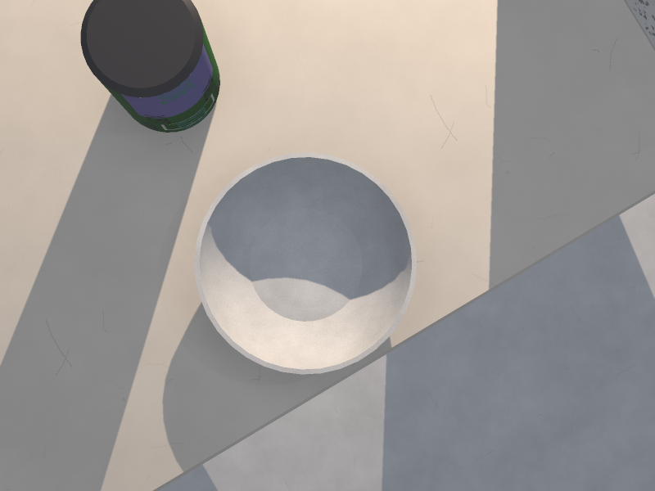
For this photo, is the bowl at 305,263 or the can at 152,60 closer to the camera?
The can

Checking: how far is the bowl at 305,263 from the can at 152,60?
17.7 centimetres

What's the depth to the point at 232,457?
145.1 centimetres

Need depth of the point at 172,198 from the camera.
67.4 centimetres

